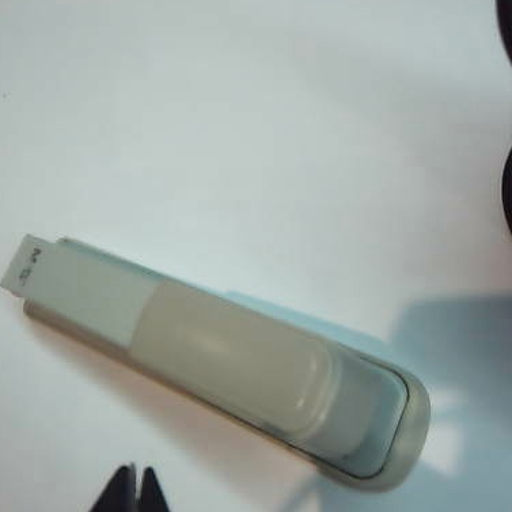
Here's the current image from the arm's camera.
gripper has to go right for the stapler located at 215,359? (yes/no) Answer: Yes.
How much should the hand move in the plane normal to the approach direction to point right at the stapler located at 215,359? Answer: Right: 13 millimeters / down: 33 millimeters.
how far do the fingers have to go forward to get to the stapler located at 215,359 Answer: Roughly 64 millimeters.
